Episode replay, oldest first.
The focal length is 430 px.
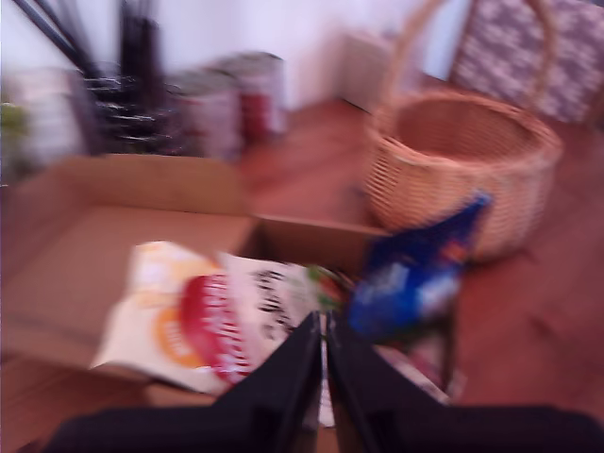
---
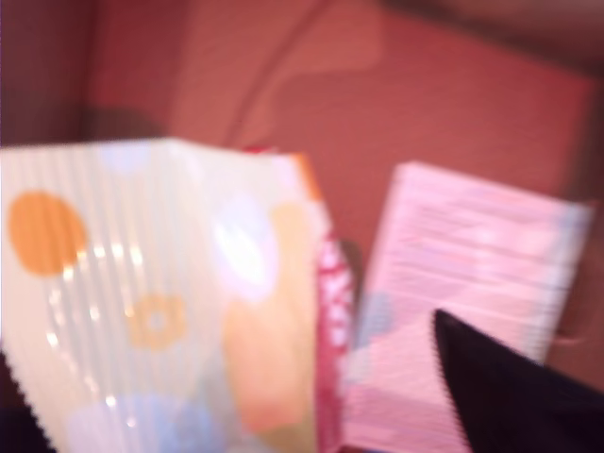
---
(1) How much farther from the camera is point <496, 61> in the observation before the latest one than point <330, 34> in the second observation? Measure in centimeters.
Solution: 62.8
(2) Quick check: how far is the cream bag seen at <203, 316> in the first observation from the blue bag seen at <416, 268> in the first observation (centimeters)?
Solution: 15.3
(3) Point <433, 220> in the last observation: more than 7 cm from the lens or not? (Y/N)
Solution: Y
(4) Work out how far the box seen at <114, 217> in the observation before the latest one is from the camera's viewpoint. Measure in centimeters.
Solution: 43.6
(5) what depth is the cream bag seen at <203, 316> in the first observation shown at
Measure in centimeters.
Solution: 30.8
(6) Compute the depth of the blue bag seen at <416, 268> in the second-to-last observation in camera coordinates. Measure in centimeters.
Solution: 27.8
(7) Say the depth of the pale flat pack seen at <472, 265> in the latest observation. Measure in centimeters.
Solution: 18.4
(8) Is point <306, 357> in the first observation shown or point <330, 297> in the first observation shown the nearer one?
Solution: point <306, 357> in the first observation shown
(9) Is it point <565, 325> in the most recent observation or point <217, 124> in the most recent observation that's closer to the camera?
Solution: point <217, 124> in the most recent observation
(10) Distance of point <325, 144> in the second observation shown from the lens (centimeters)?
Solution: 16.6
